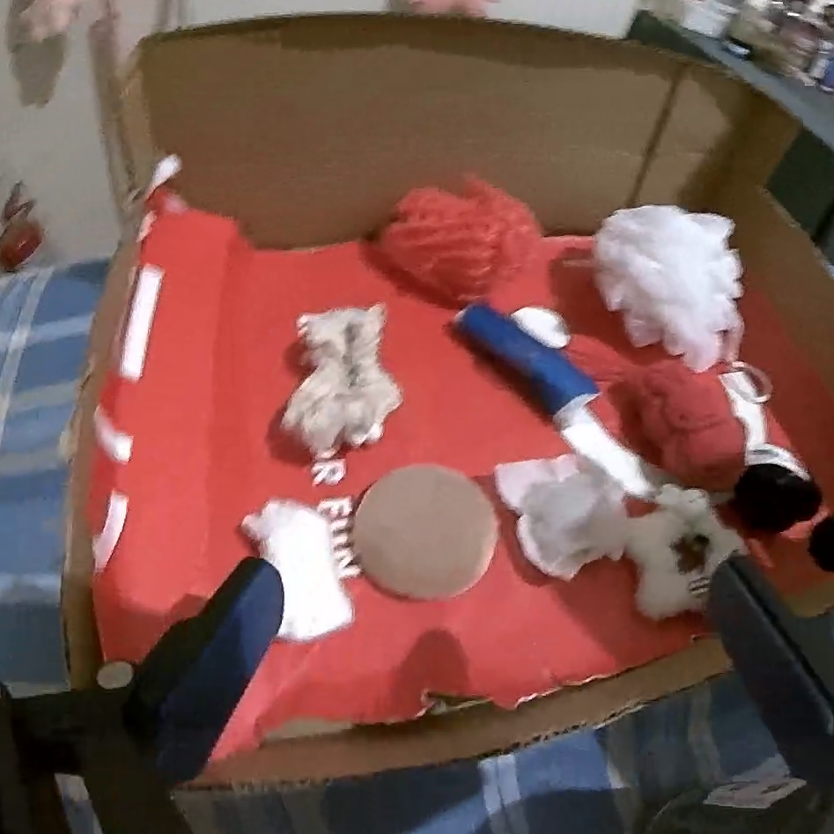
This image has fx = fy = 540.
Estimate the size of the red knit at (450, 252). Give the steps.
Real size ≈ 6.3 cm
Edges: (430, 290), (489, 185)
Apparent size = √((489 − 430)² + (290 − 185)²) = 120 px
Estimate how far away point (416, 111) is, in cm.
24.2
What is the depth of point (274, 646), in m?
0.168
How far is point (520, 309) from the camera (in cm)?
29.6
